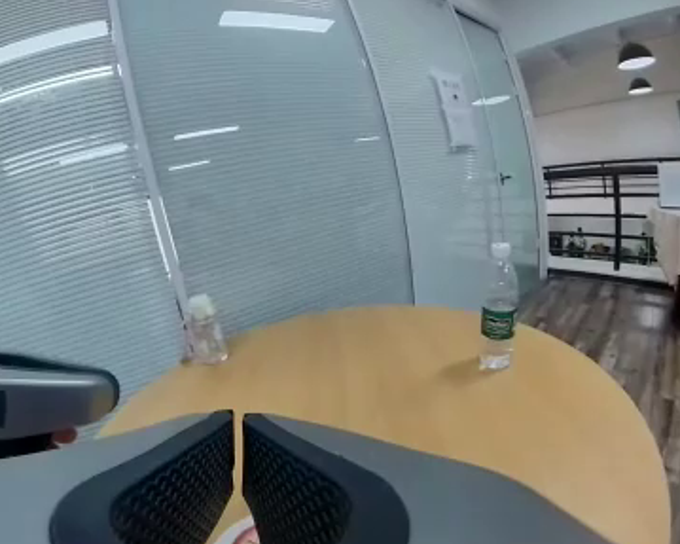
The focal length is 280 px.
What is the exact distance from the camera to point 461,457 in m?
0.371

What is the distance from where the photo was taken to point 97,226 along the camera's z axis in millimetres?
648

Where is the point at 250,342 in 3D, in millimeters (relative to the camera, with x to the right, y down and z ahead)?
(-252, 209, 800)

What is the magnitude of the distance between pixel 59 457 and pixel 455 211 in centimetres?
187.6

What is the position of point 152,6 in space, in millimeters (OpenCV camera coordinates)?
(-576, -975, 646)

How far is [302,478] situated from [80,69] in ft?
3.792

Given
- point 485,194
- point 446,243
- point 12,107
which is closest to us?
point 12,107

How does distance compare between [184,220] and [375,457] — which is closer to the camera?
[375,457]

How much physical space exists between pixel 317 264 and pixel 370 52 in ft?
3.542

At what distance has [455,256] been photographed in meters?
1.750

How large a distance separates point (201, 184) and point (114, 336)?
58.8 cm

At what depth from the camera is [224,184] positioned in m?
0.889

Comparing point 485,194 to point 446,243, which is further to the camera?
point 485,194

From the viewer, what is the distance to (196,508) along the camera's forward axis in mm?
67

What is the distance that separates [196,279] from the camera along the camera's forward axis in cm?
86.0

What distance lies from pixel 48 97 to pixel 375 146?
1.308 metres

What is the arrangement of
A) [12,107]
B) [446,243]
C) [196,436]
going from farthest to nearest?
[446,243] > [12,107] > [196,436]

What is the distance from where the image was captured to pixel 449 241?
1.698m

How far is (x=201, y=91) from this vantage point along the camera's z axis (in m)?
0.803

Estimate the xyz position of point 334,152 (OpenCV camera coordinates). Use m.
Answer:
(-0.006, -0.489, 1.157)

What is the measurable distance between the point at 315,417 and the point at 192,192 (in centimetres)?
76.1

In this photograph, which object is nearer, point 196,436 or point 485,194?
point 196,436

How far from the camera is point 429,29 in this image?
1.568 meters
